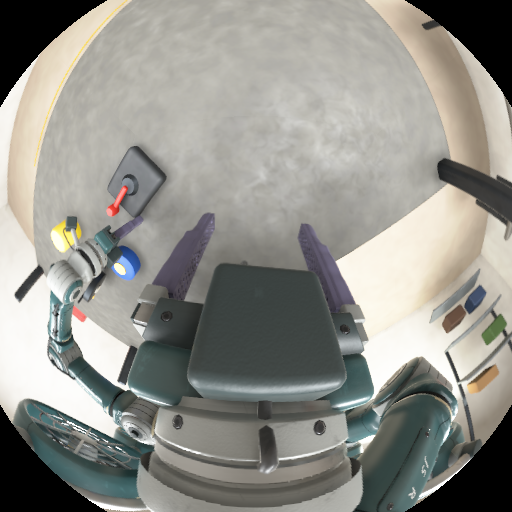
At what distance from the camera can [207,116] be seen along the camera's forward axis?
0.848 feet

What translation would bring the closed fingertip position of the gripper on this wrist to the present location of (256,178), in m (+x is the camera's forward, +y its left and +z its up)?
(0.169, 0.000, 0.127)

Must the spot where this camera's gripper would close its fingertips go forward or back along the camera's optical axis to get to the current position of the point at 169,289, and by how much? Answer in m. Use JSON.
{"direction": "back", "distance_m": 0.086}

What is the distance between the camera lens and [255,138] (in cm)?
28.8

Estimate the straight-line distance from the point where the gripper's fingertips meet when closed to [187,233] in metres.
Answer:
0.068

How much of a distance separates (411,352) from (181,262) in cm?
322.6

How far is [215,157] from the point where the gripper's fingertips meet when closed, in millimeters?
234

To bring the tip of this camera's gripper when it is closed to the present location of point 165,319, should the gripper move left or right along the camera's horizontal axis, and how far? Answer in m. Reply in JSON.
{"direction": "left", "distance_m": 0.033}

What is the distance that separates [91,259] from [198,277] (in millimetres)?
311

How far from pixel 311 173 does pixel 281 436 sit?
14.99 inches

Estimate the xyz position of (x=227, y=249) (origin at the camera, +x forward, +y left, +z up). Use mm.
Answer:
(437, 70, 16)

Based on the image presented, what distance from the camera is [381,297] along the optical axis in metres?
1.777

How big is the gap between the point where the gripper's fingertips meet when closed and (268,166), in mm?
215

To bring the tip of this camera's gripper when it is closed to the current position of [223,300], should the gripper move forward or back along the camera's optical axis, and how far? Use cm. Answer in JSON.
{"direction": "back", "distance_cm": 12.7}

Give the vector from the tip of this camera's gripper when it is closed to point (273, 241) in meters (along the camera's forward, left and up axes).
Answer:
(0.256, -0.040, 0.006)

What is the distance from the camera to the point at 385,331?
2.243 metres

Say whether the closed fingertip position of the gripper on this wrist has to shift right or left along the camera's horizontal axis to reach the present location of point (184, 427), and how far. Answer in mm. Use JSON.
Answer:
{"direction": "left", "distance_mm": 17}

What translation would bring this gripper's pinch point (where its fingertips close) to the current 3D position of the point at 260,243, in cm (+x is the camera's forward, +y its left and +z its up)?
(25.9, -0.9, 0.1)

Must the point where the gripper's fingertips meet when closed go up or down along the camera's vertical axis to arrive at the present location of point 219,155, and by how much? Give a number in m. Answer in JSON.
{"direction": "up", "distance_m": 0.168}

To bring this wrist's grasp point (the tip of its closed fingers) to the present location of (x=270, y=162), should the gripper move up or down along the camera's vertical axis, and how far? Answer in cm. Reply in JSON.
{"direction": "up", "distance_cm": 15.4}
